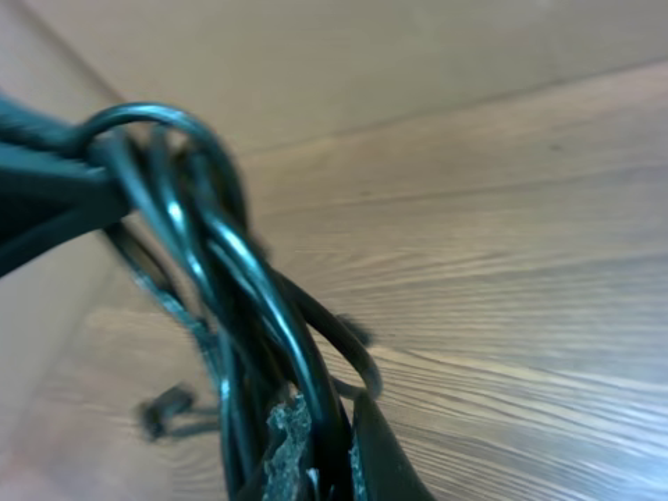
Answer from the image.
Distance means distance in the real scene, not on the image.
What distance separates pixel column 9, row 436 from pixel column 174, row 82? 28.9 in
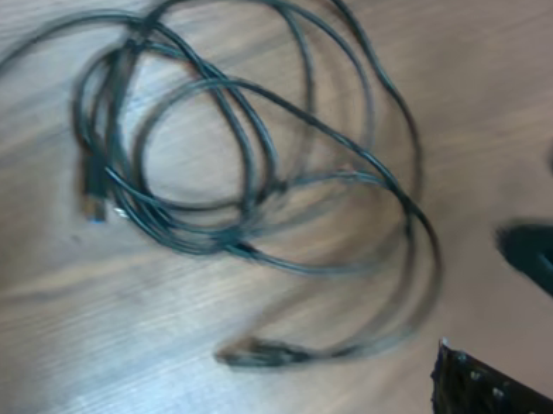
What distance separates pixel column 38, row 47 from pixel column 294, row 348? 10.2 in
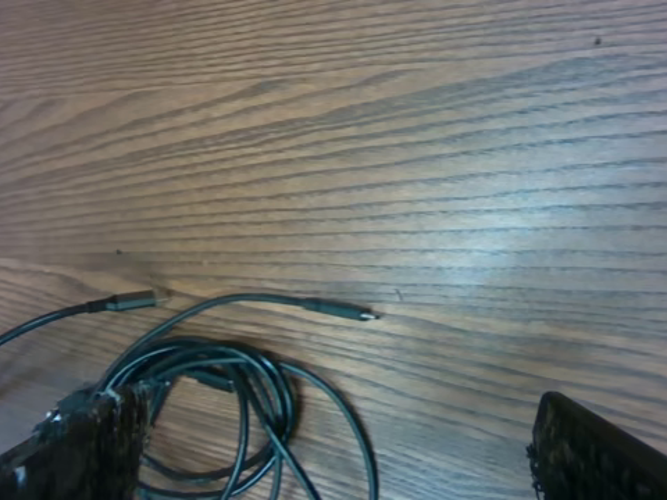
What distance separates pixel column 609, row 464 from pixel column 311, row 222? 7.4 in
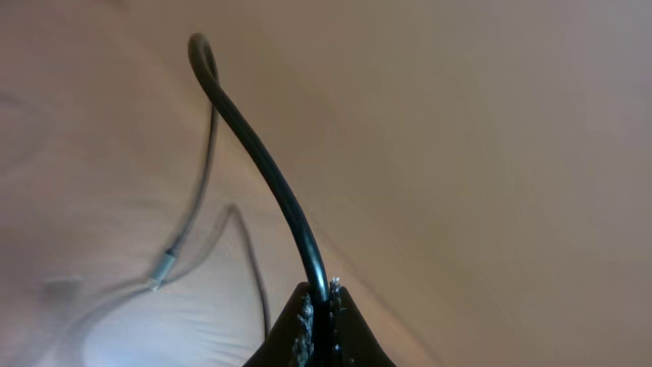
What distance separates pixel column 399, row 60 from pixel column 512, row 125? 6.3 in
